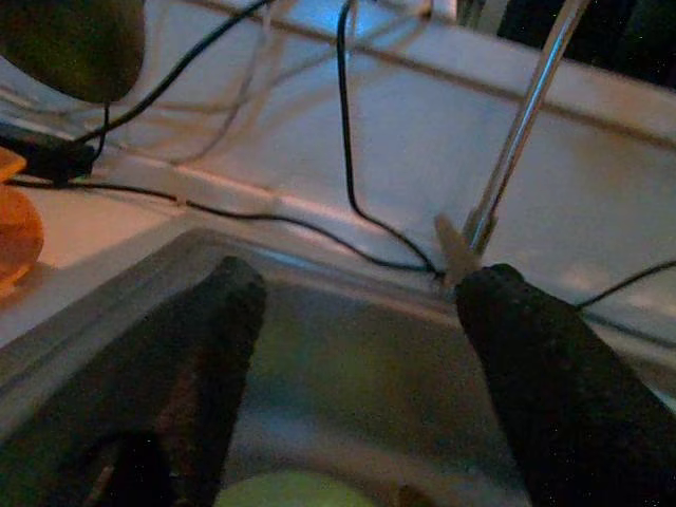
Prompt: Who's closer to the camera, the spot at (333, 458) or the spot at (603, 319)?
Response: spot at (333, 458)

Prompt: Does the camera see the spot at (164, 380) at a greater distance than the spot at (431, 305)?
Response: No.

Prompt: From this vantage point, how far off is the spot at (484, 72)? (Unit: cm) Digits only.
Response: 38.5

